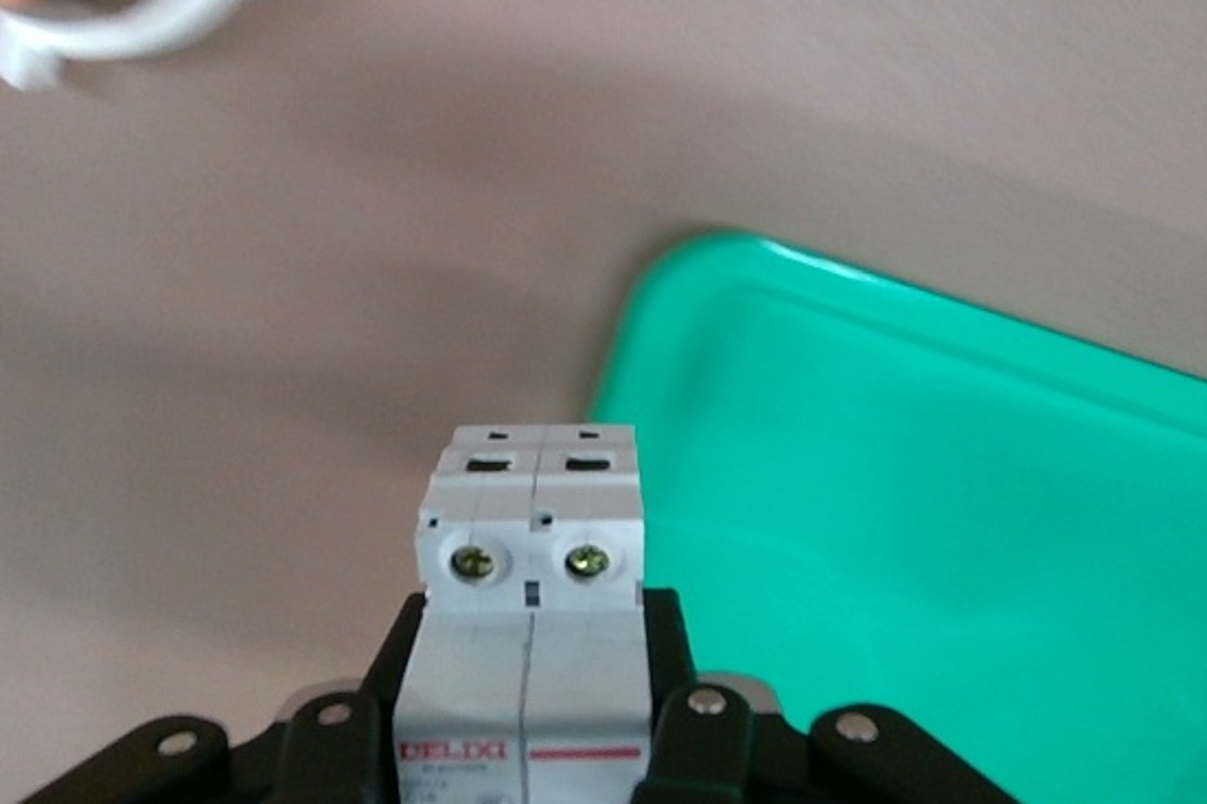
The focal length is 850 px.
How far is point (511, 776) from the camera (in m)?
0.120
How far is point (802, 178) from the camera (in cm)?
29.0
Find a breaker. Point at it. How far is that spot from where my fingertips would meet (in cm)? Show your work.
Where the fingertips would meet: pixel (540, 634), depth ≈ 16.4 cm
Breaker: pixel (520, 721), depth ≈ 12.0 cm
Forward = object depth - fingertip depth = 12.0 - 16.4 = -4.4 cm
Right of the fingertips ≈ 0.0 cm
Down from the fingertips ≈ -0.4 cm
Distance = √(forward² + right² + down²) = √((-4.4)² + 0.0² + (-0.4)²) = 4.4 cm
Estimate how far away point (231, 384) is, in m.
0.332
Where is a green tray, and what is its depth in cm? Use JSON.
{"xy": [997, 529], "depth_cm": 32.4}
